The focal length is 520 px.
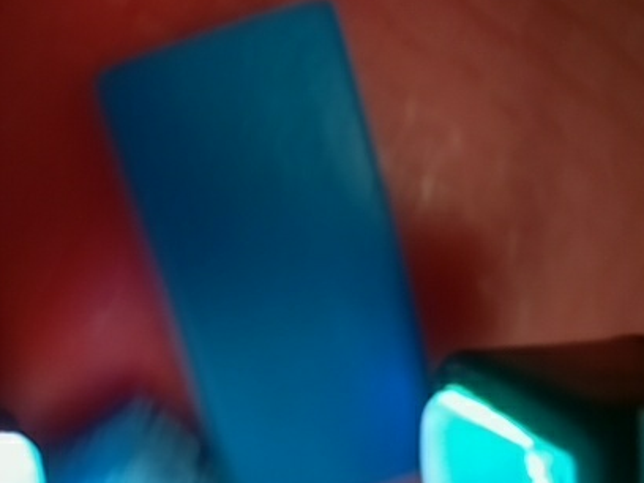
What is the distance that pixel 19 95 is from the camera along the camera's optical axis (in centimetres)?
6.6

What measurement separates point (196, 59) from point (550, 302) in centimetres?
6.8

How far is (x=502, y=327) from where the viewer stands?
8.9 cm

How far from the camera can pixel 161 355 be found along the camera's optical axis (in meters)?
0.074

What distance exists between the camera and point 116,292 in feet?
0.236

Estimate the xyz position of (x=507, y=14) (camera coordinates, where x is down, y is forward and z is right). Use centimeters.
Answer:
(-3.5, 8.3, 2.8)

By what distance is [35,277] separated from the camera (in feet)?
0.226

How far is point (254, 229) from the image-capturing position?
2.78 inches

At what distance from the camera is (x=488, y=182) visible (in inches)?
3.37

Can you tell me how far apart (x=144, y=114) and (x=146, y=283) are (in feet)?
0.078

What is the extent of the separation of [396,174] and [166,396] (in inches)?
1.90

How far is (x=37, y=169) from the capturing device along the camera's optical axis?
0.068 metres

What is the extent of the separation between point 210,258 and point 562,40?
65mm

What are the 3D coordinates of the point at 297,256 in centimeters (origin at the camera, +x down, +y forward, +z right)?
(0.2, 7.2, -0.3)

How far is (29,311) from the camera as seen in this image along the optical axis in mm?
69

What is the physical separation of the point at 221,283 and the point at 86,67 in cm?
3.6

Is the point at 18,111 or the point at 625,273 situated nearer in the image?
the point at 18,111

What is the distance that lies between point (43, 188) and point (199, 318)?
2.9 centimetres

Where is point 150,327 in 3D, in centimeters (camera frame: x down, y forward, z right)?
(1.3, 7.3, -2.5)
